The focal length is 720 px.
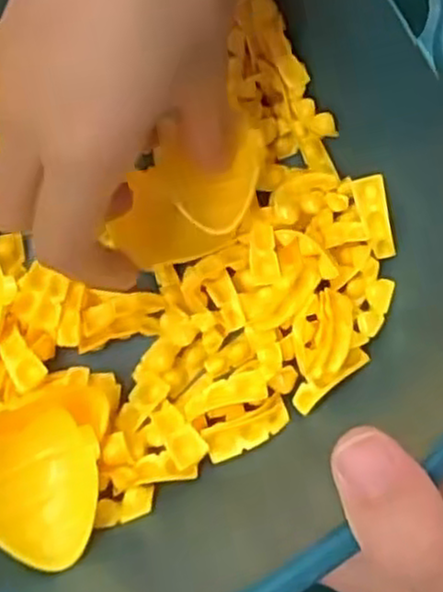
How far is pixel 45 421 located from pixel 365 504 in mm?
127

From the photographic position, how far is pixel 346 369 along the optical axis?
25.2 centimetres

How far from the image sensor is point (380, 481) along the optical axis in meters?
0.164

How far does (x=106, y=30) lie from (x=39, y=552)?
161 mm

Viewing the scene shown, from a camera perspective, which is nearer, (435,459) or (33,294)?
(435,459)

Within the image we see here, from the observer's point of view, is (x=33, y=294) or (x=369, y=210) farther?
(x=33, y=294)

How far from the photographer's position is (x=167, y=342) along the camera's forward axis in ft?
0.879

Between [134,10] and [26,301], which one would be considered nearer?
[134,10]

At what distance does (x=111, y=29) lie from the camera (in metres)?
0.181

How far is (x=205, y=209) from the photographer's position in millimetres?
267

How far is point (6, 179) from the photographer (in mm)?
227

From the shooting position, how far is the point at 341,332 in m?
0.251

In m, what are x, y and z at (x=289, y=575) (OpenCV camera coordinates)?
(0.016, 0.061, 0.175)

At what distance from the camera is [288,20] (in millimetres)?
267

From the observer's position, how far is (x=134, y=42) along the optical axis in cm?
18.4

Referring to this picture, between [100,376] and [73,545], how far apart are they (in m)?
0.053

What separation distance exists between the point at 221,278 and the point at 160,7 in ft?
0.367

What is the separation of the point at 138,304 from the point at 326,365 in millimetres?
73

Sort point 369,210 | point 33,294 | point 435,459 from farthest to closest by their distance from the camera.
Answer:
point 33,294 > point 369,210 > point 435,459

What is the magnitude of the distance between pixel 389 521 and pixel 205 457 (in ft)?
0.339

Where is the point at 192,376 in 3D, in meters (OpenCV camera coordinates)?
(-0.010, 0.028, 0.274)

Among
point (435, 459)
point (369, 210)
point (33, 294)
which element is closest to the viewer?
point (435, 459)

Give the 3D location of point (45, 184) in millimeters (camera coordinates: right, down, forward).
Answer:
(-50, -32, 209)
